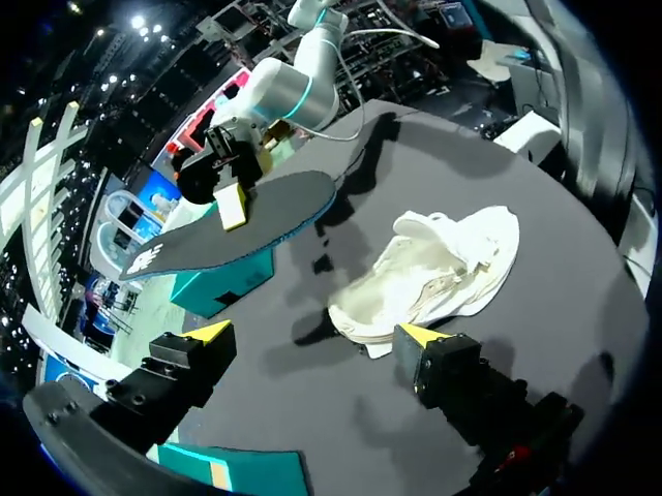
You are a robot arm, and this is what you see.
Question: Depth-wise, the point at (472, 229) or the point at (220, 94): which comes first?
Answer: The point at (472, 229).

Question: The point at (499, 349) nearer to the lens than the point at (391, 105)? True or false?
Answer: True.

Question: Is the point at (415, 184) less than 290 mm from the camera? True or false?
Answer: False.

